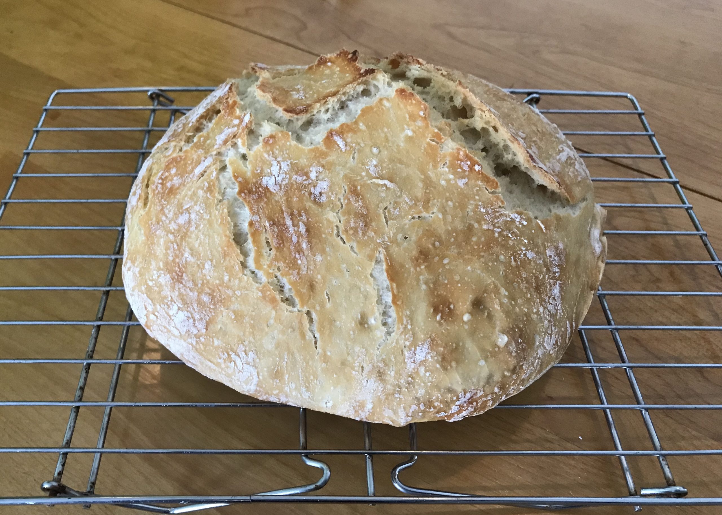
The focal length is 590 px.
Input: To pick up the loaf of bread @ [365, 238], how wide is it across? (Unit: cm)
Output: Around 22 centimeters
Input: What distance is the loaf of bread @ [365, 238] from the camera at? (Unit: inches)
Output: Around 10 inches
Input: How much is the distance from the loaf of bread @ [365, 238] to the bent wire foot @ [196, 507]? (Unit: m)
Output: Around 0.14 meters
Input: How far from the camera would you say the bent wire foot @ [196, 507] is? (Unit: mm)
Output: Around 268 millimeters
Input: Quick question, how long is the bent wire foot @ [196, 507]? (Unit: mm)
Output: Around 129 millimeters
